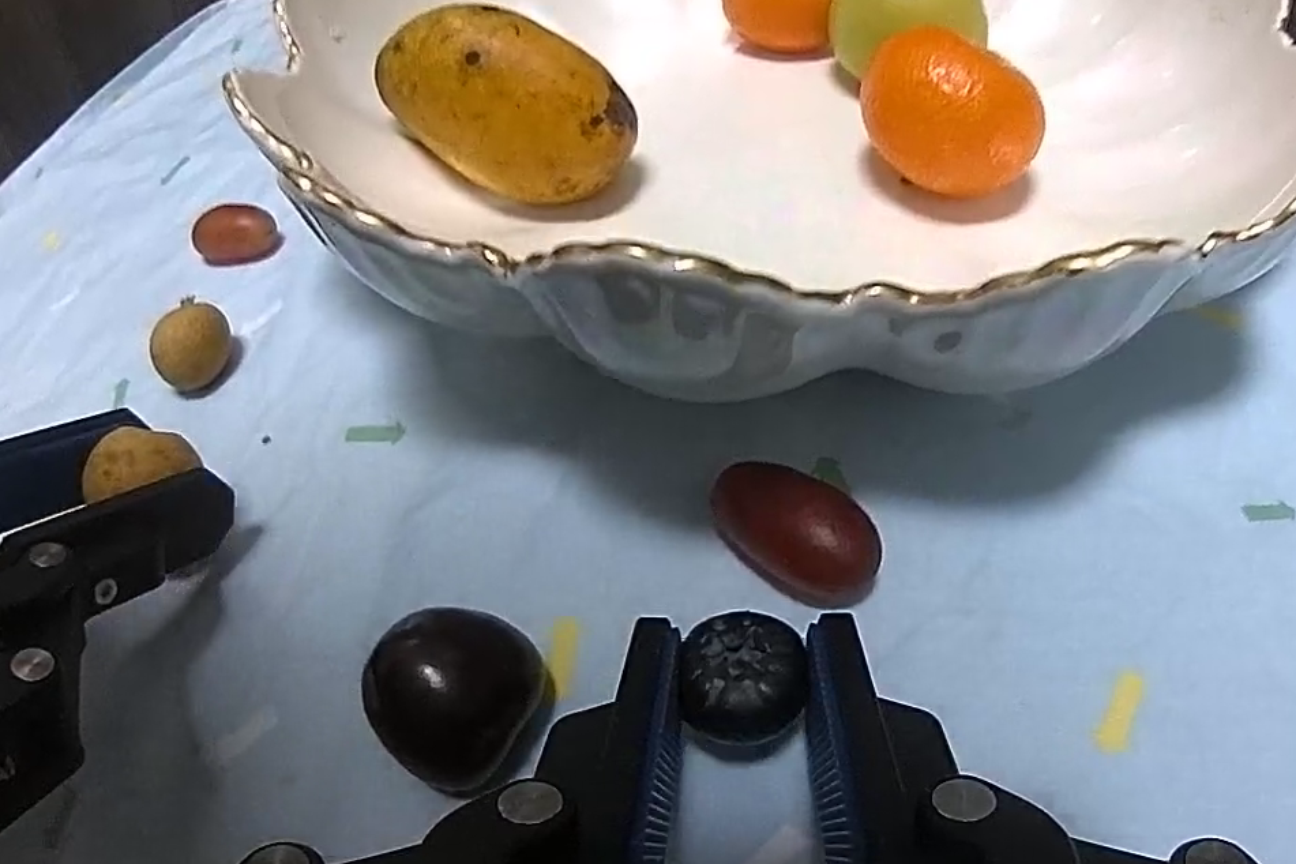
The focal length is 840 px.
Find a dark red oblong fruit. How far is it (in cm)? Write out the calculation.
Location: (799, 530)
Edges: (715, 479), (874, 578)
Size in the image = √((874 − 715)² + (578 − 479)²) = 187 px
True size ≈ 3.4 cm
Distance from the camera = focal length × true size ÷ size in the image = 840 × 3.4 ÷ 187 = 15.3 cm
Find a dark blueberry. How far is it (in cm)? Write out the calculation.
Location: (739, 672)
Edges: (743, 612), (743, 743)
Size in the image = 743 − 612 = 131 px
True size ≈ 1.9 cm
Distance from the camera = focal length × true size ÷ size in the image = 840 × 1.9 ÷ 131 = 12.2 cm
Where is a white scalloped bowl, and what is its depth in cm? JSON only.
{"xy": [769, 210], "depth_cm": 20.7}
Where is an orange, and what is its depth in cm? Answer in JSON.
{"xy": [950, 112], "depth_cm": 18.1}
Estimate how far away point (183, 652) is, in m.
0.139
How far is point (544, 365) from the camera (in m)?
0.185
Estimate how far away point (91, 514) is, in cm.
11.5
